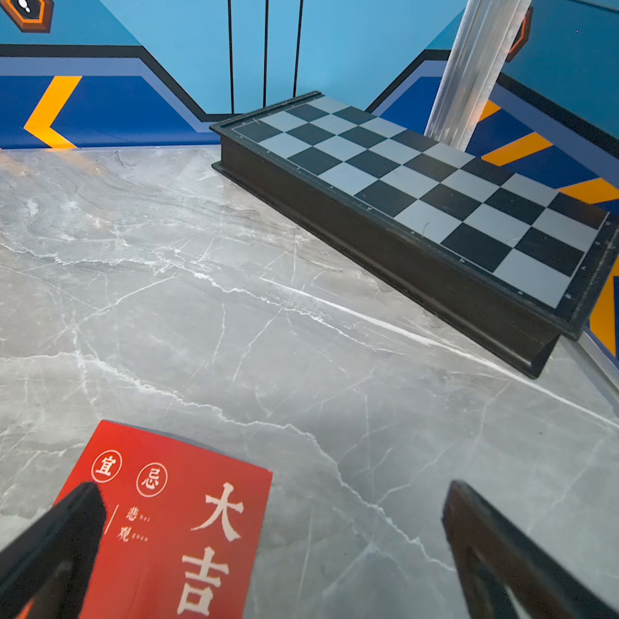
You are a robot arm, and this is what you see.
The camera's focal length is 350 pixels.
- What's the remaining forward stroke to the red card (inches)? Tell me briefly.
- 1.7 inches or so.
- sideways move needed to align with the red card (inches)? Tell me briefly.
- Estimate: 1.6 inches to the left.
